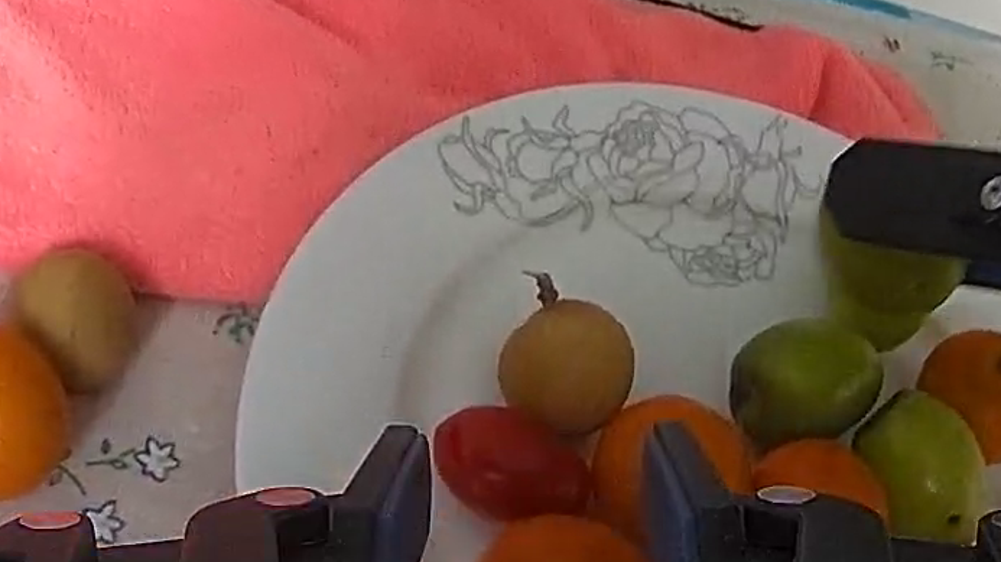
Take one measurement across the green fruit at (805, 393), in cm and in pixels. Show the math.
Real span ≈ 2.5 cm
Opposite edges: (794, 321), (813, 438)
Span in pixels = √((813 − 794)² + (438 − 321)²) = 119 px
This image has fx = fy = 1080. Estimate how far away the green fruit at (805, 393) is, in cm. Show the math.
Depth = focal length × real span ÷ span in pixels = 1080 × 2.5 ÷ 119 = 22.7 cm
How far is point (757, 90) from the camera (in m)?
0.29
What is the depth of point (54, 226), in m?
0.22
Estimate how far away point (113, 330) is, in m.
0.21
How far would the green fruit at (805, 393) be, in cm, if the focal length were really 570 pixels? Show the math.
Depth = focal length × real span ÷ span in pixels = 570 × 2.5 ÷ 119 = 12.0 cm
